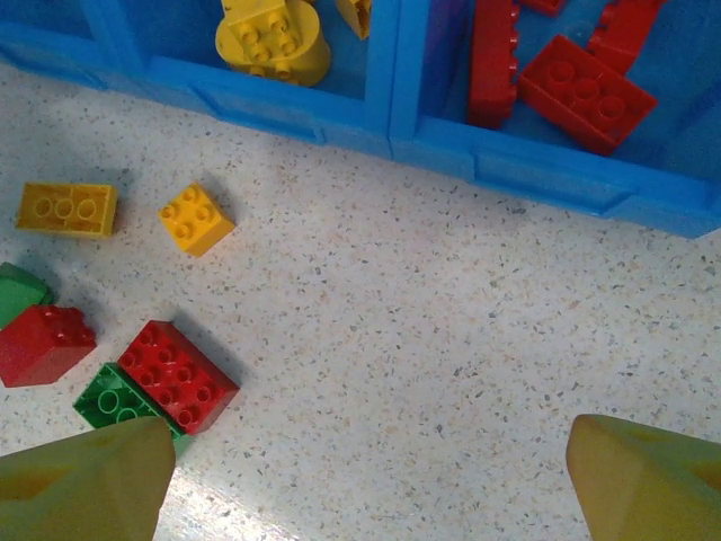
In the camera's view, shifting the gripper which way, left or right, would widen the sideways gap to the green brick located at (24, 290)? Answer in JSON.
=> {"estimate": "right"}
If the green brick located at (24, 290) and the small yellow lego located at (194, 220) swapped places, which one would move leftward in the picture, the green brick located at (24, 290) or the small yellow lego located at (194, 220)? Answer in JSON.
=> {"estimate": "the small yellow lego"}
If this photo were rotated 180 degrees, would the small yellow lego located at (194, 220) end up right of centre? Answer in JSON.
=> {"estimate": "yes"}
